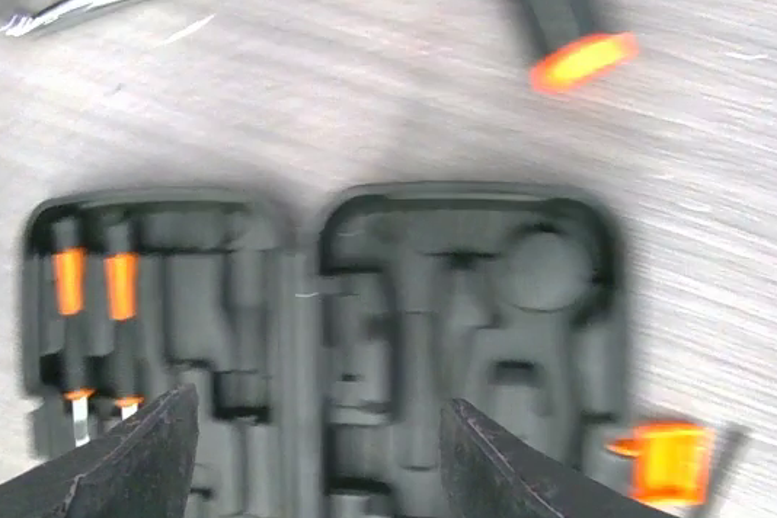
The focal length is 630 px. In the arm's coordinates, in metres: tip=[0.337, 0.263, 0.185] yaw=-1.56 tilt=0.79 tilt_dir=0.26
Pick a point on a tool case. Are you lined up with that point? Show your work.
Tool case: at (445, 297)
Spot straight below the gripper: (400, 331)
Offset right in the image ≈ 0.021 m
Offset up in the image ≈ 0.016 m
Image right, in the arm's axes = (cos(yaw), sin(yaw)) = (cos(-1.56), sin(-1.56)) = (0.011, -1.000)
Image up, in the arm's axes = (-sin(yaw), cos(yaw)) = (1.000, 0.011)
Move = offset right × image right + offset up × image up = 0.021 × (0.011, -1.000) + 0.016 × (1.000, 0.011) = (0.016, -0.021) m
New position = tip + move = (0.337, 0.263) + (0.016, -0.021) = (0.353, 0.242) m
Distance to move = √(0.016² + (-0.021)²) = 0.026 m
Lined up (within 0.02 m)? 0.026 ≥ 0.02, so no
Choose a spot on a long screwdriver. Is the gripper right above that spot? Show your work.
Long screwdriver: at (64, 232)
Spot straight below the gripper: (400, 331)
Offset right in the image ≈ -0.170 m
Offset up in the image ≈ 0.048 m
Image right, in the arm's axes = (cos(yaw), sin(yaw)) = (cos(-1.56), sin(-1.56)) = (0.011, -1.000)
Image up, in the arm's axes = (-sin(yaw), cos(yaw)) = (1.000, 0.011)
Move = offset right × image right + offset up × image up = -0.170 × (0.011, -1.000) + 0.048 × (1.000, 0.011) = (0.046, 0.171) m
New position = tip + move = (0.337, 0.263) + (0.046, 0.171) = (0.383, 0.434) m
Distance to move = √(0.046² + 0.171²) = 0.177 m
Lined up (within 0.02 m)? 0.177 ≥ 0.02, so no
